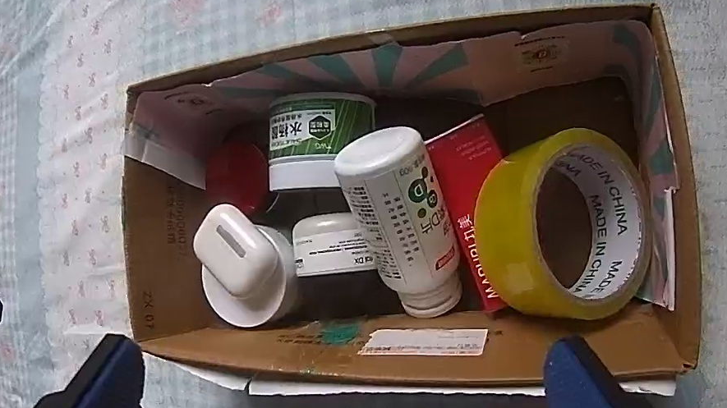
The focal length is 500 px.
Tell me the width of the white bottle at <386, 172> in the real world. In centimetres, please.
4
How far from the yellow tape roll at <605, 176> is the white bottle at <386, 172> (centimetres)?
12
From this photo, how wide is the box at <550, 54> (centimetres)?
17
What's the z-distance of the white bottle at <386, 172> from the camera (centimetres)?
24
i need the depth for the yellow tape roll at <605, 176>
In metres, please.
0.25
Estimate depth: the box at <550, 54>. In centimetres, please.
24
